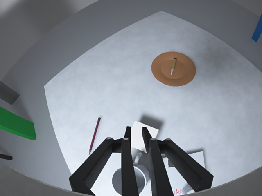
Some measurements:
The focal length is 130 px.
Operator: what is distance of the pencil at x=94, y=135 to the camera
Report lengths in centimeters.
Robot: About 41.3 centimeters.
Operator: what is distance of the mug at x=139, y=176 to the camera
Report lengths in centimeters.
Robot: About 32.6 centimeters.
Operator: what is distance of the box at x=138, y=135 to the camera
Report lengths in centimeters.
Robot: About 34.3 centimeters.
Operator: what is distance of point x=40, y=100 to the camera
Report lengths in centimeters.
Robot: About 165.6 centimeters.
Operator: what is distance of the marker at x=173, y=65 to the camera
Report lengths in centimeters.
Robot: About 46.5 centimeters.
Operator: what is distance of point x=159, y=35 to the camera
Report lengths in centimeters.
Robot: About 59.3 centimeters.
